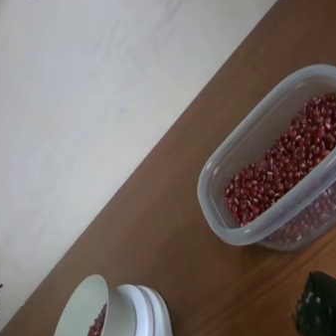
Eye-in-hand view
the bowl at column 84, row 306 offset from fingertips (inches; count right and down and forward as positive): [-3.3, +10.2, +8.8]
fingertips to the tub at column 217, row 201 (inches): 8.9
